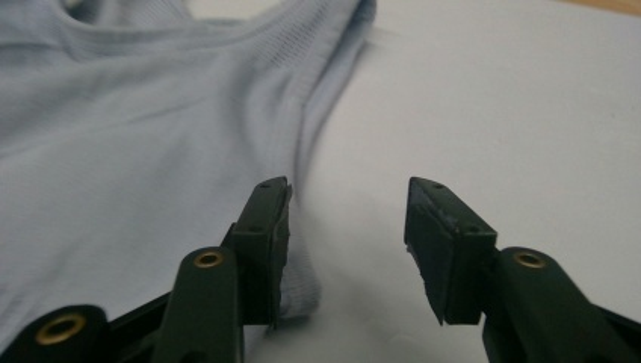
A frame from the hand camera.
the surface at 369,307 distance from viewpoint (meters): 0.120
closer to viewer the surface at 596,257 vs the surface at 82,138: surface at 596,257
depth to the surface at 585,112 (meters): 0.183
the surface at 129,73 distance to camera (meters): 0.191
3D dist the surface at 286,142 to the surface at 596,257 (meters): 0.142
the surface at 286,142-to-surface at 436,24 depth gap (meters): 0.068
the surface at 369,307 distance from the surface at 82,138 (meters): 0.159
